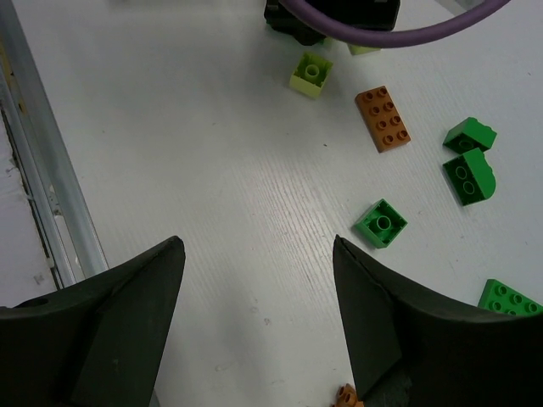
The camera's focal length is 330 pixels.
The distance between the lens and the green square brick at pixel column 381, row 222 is 30.5 cm.
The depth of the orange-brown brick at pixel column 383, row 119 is 33.0 cm.
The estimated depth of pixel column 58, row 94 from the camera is 31.1 cm.
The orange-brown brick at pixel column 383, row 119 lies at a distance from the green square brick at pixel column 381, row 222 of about 10.6 cm.
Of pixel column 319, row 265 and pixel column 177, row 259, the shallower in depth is pixel column 177, row 259.
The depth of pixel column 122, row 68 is 32.2 cm.
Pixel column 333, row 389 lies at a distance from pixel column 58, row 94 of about 36.7 cm.
